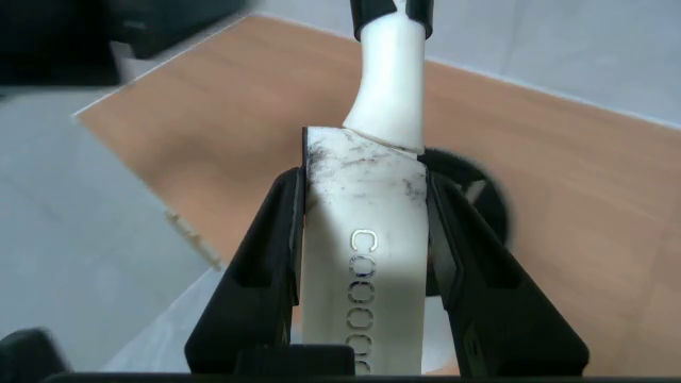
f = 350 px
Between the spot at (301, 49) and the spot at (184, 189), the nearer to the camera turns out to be the spot at (184, 189).
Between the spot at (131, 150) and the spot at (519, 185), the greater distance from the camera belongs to the spot at (131, 150).
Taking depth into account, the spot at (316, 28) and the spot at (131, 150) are 0.607 m apart.
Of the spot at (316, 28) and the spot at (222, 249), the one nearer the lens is the spot at (222, 249).
